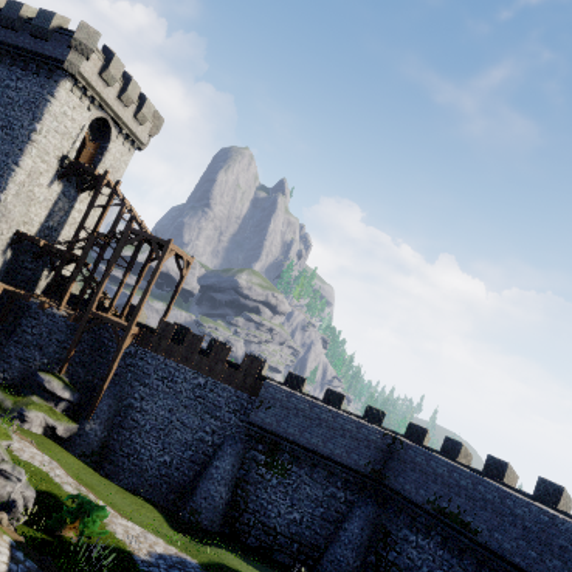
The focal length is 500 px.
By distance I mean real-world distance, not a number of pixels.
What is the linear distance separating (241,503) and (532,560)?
1547 centimetres

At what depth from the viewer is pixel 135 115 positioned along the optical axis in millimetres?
39027

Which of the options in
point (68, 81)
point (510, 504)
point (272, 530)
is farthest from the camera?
point (68, 81)

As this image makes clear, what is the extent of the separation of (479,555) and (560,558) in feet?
11.6

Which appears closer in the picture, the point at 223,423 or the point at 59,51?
the point at 223,423

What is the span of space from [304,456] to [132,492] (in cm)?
1008

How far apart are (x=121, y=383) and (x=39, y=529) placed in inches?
614

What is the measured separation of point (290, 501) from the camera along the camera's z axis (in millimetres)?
27939

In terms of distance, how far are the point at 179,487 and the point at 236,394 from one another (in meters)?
6.38

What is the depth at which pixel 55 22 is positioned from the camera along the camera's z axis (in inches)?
1278

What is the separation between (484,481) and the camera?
73.4 feet

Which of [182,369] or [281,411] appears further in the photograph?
[182,369]

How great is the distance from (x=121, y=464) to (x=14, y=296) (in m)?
12.5

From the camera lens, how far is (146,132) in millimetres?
41475

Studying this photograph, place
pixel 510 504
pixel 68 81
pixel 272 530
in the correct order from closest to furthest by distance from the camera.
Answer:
pixel 510 504
pixel 272 530
pixel 68 81

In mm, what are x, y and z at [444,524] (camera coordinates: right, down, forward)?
(7560, 11453, 23120)

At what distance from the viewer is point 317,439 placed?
91.8 ft

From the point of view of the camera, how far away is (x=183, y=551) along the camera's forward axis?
18.4m

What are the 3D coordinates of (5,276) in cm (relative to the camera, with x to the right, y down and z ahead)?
(-1835, -51, 3299)

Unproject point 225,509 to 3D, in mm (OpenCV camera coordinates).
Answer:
(-3408, 12711, 27751)

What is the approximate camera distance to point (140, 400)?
30.7 meters

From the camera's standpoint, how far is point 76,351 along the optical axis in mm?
31432

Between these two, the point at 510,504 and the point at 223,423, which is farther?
the point at 223,423
